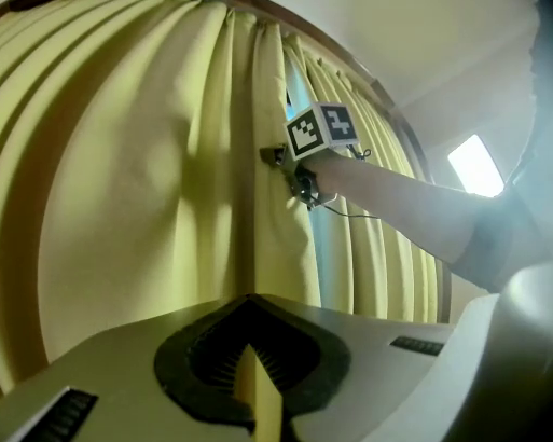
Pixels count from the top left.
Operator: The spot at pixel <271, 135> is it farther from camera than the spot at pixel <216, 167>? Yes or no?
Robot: yes
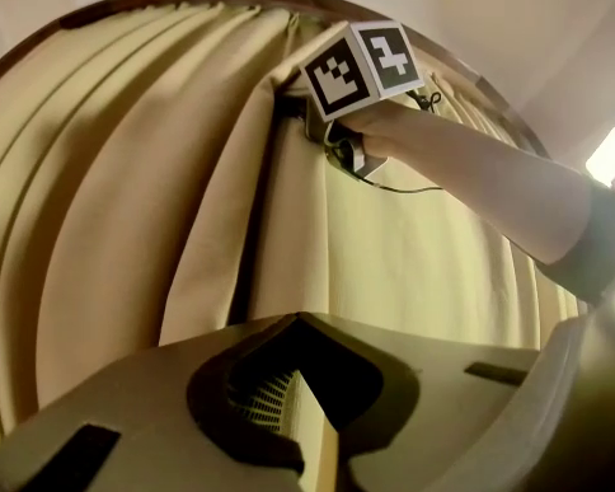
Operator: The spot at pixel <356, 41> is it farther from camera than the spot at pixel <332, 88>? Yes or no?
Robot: no
